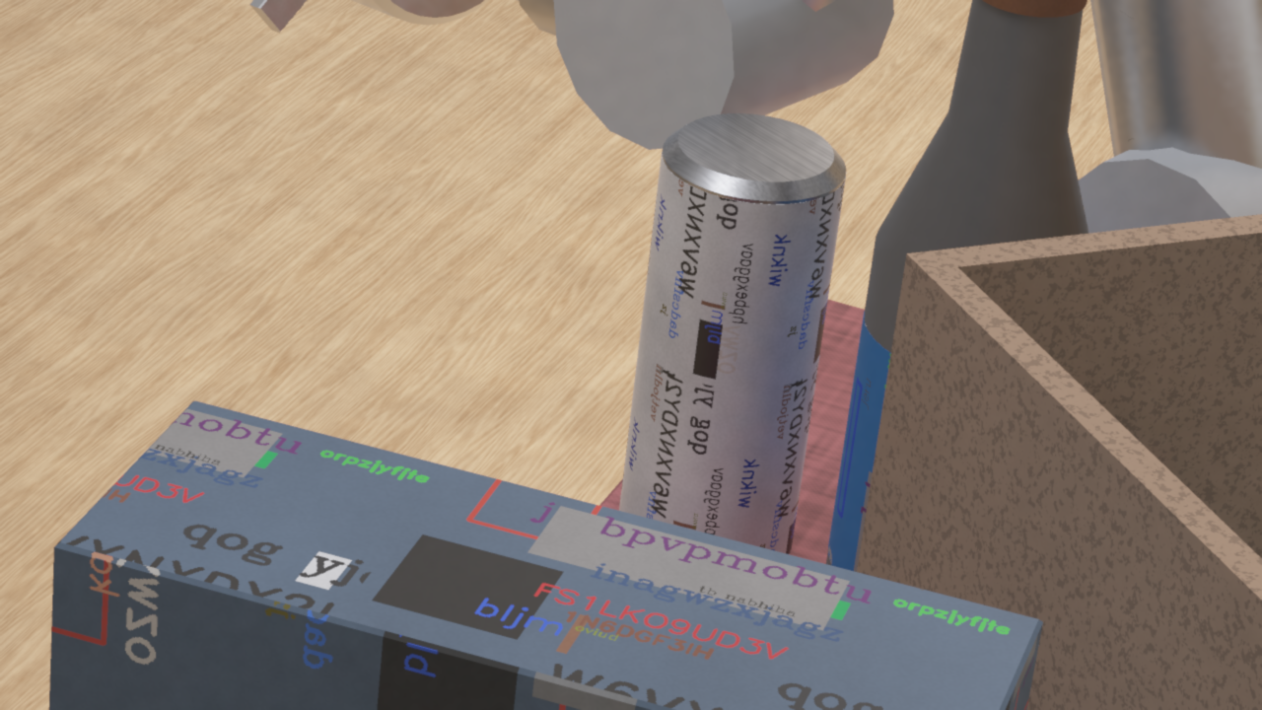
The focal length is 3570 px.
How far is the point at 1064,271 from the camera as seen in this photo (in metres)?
0.780

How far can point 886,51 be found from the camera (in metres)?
2.974

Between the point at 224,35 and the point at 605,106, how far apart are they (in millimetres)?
1819

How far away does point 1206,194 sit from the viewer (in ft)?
3.271

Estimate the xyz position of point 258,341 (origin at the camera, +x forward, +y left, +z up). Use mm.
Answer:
(2423, 253, 9)

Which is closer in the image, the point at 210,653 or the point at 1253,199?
the point at 210,653

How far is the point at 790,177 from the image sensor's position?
100.1 cm

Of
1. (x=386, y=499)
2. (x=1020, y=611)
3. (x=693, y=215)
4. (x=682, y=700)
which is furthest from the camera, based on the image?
(x=693, y=215)

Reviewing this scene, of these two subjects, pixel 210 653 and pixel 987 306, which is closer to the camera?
pixel 210 653

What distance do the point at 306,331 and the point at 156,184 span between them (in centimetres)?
24.1

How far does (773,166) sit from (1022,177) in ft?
0.322

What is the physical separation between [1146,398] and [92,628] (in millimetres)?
276

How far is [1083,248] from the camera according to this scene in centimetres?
78.2

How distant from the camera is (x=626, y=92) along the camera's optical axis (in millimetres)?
1073

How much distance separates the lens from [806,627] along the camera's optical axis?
633mm

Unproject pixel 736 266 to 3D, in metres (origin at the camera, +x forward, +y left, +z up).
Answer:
(1.004, -0.030, 0.025)

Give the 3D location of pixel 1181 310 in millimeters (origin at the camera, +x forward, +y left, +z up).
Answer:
(800, -124, 10)

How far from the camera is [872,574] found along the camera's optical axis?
2.632 ft

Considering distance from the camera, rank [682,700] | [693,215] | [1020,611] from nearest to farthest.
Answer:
[682,700]
[1020,611]
[693,215]

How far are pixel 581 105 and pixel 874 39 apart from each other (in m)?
1.727

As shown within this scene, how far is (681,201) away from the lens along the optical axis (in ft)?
3.297

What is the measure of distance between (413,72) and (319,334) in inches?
17.81

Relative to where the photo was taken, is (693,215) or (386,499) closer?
(386,499)
